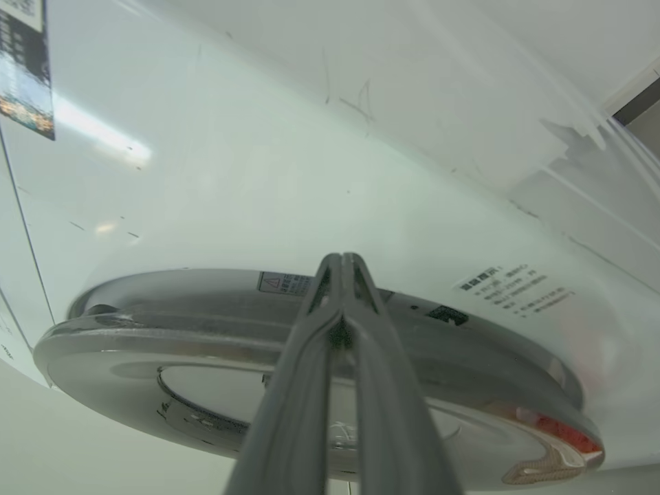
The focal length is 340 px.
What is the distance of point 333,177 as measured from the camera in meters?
0.133

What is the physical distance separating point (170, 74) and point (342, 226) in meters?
0.085

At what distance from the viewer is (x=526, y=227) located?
14.2cm

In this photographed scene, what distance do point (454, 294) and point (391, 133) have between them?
3.84 inches

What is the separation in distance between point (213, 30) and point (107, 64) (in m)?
0.040

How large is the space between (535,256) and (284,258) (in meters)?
0.118

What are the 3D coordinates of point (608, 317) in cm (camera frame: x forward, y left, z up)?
(17.9, -15.1, -3.8)

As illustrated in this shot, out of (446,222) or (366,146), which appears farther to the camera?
(446,222)

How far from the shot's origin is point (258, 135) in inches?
4.87

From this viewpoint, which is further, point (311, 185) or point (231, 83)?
point (311, 185)

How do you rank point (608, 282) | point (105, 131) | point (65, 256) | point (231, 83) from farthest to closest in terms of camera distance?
1. point (65, 256)
2. point (608, 282)
3. point (105, 131)
4. point (231, 83)

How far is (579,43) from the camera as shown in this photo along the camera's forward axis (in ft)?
1.889

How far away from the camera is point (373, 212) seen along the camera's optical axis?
14.3 centimetres

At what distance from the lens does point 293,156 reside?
0.420 ft

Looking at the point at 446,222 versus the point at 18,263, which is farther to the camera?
the point at 18,263

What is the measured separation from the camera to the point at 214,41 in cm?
10.3

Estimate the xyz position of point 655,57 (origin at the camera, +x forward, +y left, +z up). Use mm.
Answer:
(571, -586, 342)

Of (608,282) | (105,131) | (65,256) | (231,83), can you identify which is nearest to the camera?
(231,83)

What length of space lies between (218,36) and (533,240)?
0.143m

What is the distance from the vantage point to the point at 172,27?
100mm

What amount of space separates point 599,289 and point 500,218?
0.074 m

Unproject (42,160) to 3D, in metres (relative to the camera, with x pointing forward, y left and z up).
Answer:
(0.148, 0.126, 0.038)

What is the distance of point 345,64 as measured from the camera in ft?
0.433
